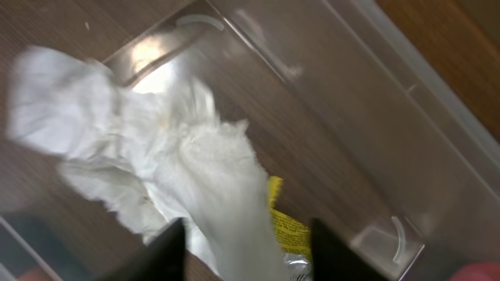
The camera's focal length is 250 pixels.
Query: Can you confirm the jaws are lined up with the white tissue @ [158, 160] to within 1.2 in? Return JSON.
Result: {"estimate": false}
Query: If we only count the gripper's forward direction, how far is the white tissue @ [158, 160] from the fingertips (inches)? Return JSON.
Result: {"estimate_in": 3}
